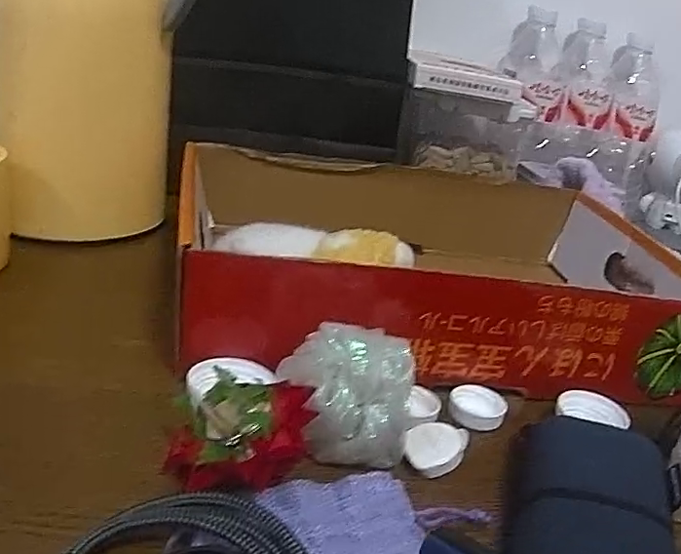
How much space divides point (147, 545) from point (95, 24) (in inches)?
13.97

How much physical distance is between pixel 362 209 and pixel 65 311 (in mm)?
254

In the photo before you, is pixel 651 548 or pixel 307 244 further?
pixel 307 244

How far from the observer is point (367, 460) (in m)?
0.302

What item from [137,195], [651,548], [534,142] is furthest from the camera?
[534,142]

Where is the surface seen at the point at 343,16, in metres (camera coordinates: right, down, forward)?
(0.010, -0.231, 0.619)

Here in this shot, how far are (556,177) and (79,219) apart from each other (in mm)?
415

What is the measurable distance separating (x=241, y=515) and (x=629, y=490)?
0.519ft

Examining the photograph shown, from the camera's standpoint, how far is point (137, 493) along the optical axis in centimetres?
27.0

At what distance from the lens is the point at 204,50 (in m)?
0.624

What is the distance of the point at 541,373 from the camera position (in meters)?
0.386

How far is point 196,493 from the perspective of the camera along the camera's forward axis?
252 mm

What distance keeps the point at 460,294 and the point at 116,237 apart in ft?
0.896

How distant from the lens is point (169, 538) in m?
0.241

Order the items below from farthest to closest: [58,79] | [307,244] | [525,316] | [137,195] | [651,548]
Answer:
[137,195]
[58,79]
[307,244]
[525,316]
[651,548]

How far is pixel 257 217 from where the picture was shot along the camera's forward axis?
55.8 cm

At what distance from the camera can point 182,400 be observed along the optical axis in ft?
0.948

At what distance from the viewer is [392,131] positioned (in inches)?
25.97

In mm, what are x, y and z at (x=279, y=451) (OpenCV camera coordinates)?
(-22, 63, 259)

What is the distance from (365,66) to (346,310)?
1.158ft

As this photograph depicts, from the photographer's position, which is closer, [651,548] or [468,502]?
[651,548]

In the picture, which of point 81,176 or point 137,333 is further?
point 81,176

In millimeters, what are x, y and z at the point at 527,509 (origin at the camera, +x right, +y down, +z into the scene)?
(76, 88, 269)
